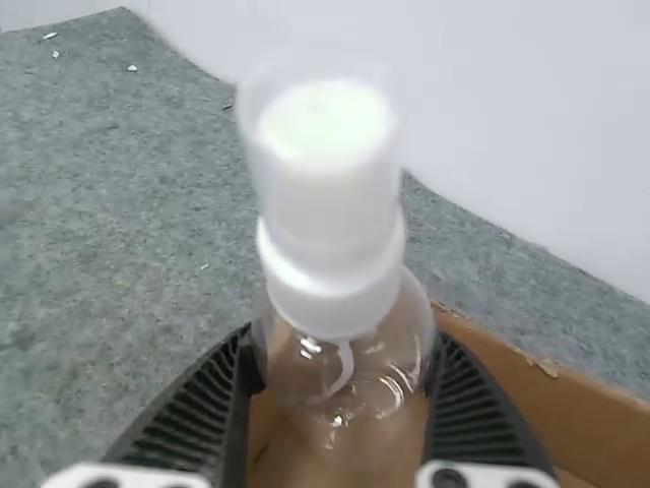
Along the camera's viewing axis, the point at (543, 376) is 6.3 inches out.
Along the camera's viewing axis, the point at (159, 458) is 3.2 inches out.
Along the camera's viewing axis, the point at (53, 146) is 11.3 inches out.
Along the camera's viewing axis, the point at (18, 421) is 6.6 inches out.
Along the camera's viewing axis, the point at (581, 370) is 8.4 inches out.
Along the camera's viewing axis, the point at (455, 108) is 10.6 inches out.
